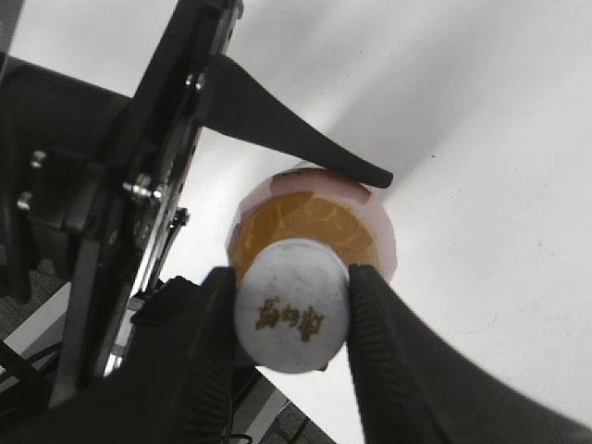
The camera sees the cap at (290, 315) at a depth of 4.2 in.
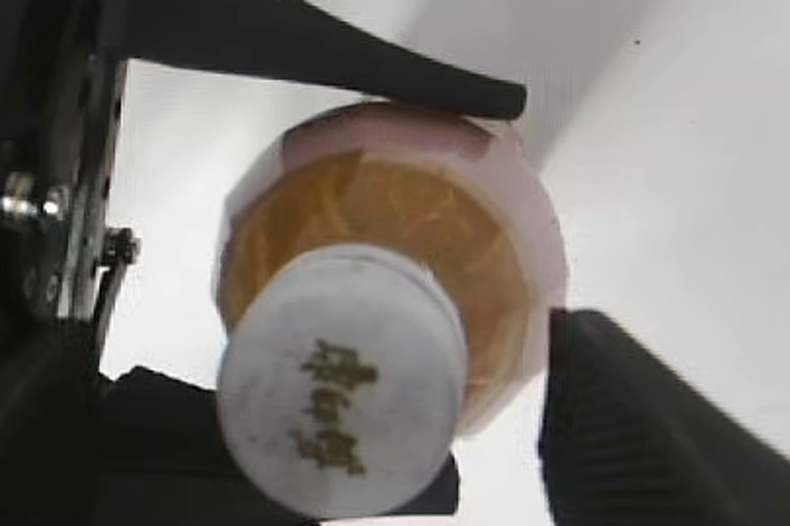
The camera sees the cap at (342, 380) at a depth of 4.3 in.
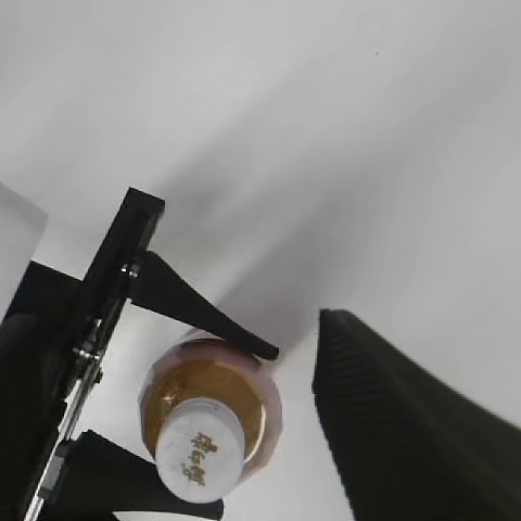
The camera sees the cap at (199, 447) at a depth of 6.9 in.
